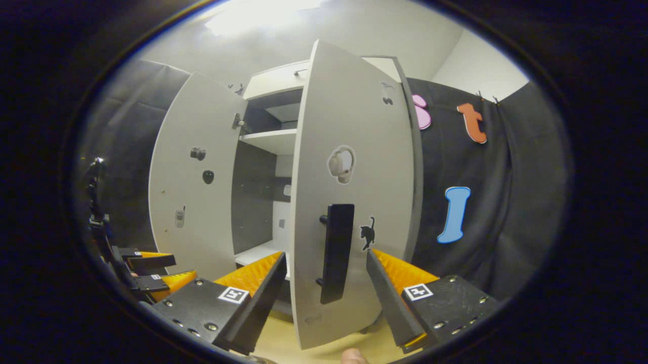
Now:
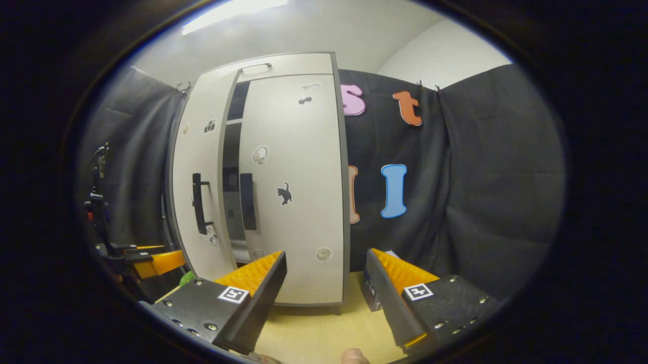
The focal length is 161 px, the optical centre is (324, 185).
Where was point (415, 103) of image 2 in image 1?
[479, 117]
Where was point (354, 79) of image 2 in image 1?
[415, 88]
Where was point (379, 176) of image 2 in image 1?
[443, 198]
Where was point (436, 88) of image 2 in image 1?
[495, 100]
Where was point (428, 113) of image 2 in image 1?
[491, 129]
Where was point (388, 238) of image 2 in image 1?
[437, 263]
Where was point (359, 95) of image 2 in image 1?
[423, 106]
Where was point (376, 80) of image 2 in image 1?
[438, 89]
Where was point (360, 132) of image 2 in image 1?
[427, 149]
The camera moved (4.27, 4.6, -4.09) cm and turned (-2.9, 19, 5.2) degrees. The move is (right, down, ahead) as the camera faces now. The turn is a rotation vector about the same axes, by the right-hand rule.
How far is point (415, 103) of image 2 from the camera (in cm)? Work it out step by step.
Match in image 1: (479, 117)
Lens distortion: too large to triangulate
Depth ~ 72.7 cm
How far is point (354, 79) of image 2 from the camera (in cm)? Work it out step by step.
Match in image 1: (415, 88)
Lens distortion: too large to triangulate
Depth ~ 71.6 cm
